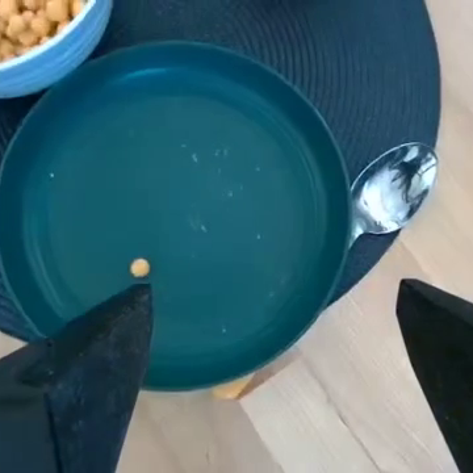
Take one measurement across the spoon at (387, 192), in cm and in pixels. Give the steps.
True size ≈ 4.1 cm
Endpoints: (362, 170), (412, 214)
Size in the image = √((412 − 362)² + (214 − 170)²) = 67 px
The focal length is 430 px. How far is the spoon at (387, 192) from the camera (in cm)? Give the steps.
Depth = focal length × true size / size in the image = 430 × 4.1 / 67 = 26.3 cm
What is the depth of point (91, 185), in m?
0.259
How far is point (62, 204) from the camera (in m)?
0.255
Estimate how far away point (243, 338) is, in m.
0.239
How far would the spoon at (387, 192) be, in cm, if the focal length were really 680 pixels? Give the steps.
Depth = focal length × true size / size in the image = 680 × 4.1 / 67 = 41.6 cm
